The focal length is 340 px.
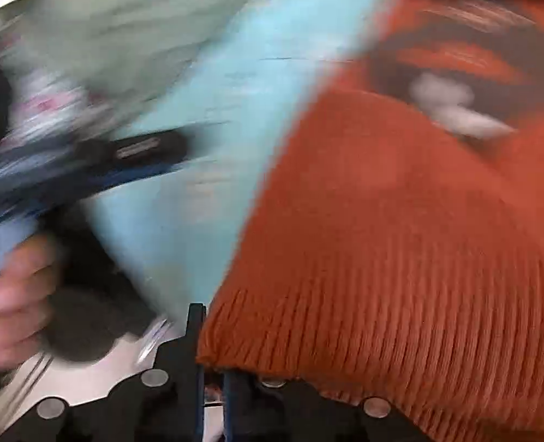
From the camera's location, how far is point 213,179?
0.845 feet

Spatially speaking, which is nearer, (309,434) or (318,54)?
(309,434)

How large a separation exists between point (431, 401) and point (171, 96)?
461 mm

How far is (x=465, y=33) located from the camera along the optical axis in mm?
185

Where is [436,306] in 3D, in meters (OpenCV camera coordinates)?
(0.053, 0.026, 0.096)

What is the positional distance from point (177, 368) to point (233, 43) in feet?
1.437

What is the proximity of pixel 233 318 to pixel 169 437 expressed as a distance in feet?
0.140

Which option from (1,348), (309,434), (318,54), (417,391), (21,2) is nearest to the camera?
(309,434)

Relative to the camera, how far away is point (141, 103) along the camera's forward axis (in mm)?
443

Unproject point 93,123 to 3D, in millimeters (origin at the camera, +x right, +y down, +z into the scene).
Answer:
(-267, -153, 445)

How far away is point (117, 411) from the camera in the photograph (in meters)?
0.063

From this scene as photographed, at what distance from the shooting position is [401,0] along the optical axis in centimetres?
23.3

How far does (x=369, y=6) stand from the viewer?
0.942ft

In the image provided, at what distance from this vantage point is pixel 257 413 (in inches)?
2.95

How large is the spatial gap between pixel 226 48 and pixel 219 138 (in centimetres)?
21.7

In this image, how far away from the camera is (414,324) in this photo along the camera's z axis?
95mm
